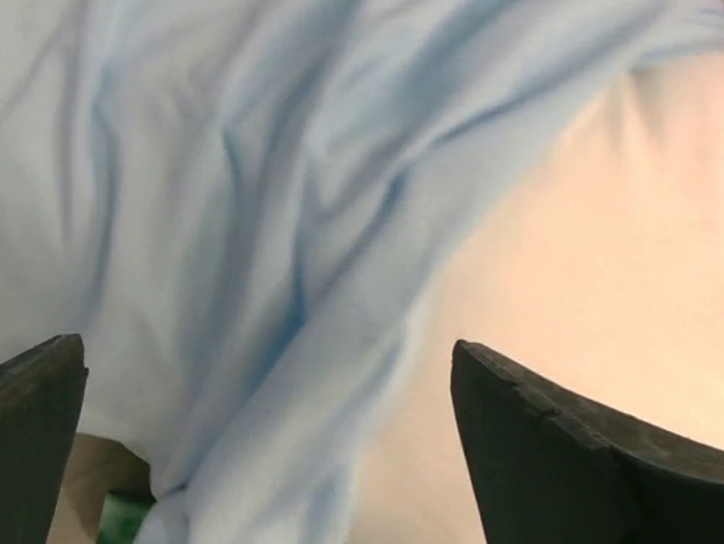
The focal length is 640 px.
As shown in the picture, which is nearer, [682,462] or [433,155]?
[682,462]

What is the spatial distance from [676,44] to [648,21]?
0.53 inches

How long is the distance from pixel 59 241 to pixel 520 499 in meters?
0.187

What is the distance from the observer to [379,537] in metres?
0.258

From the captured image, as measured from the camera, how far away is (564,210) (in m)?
0.224

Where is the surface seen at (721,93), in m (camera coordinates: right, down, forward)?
(0.122, -0.061, 0.234)

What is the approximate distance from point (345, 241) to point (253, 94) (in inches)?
2.49

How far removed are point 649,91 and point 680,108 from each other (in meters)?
0.012

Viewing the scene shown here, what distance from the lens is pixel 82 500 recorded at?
0.368 meters

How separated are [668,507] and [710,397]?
0.187 meters

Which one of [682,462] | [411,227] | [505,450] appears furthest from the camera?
[411,227]

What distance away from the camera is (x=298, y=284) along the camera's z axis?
23.1 centimetres

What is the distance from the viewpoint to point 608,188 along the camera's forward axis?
22.6 centimetres

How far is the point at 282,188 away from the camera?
0.717 feet

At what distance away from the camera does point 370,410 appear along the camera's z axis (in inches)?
8.91

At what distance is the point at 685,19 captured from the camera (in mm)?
228

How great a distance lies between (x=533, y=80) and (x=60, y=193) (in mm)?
169

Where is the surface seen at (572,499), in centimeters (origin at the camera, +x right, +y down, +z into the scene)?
(2.9, 3.2, 9.3)

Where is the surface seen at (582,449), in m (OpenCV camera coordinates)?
(0.029, 0.024, 0.090)

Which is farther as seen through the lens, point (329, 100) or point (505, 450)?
point (329, 100)

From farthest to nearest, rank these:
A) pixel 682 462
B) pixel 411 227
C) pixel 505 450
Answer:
pixel 411 227 → pixel 505 450 → pixel 682 462

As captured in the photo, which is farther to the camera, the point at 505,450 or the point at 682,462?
the point at 505,450

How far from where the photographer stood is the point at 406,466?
0.241 meters
